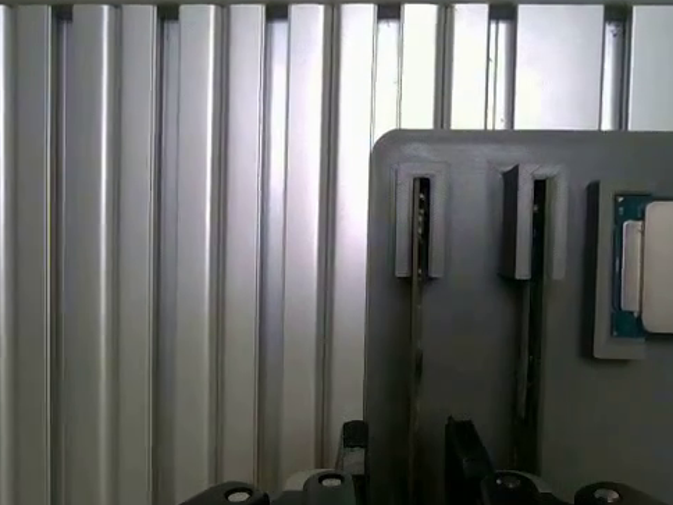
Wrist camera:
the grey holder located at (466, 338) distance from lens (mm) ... 186
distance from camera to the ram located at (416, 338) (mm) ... 175
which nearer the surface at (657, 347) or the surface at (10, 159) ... surface at (657, 347)
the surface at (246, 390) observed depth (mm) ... 201
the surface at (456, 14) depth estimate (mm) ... 194
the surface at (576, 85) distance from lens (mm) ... 188
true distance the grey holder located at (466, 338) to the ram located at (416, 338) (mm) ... 22
